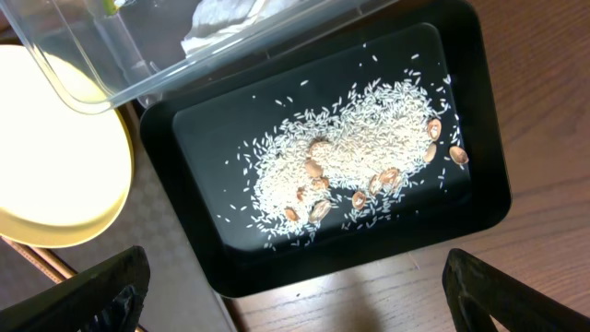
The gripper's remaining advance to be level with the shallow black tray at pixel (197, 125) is 19.4 centimetres.
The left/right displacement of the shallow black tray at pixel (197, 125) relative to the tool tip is 8.9 centimetres left.
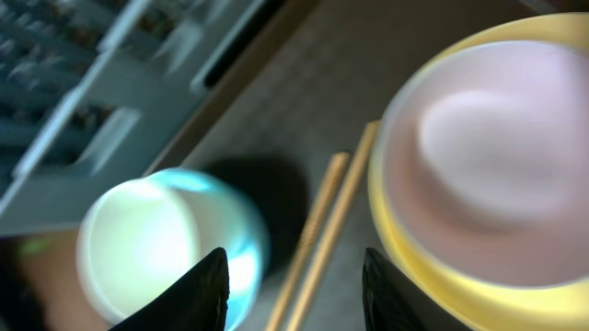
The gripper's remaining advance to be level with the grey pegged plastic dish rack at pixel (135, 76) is 11.7 centimetres.
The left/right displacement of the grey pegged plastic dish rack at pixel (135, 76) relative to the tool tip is 9.7 centimetres left.
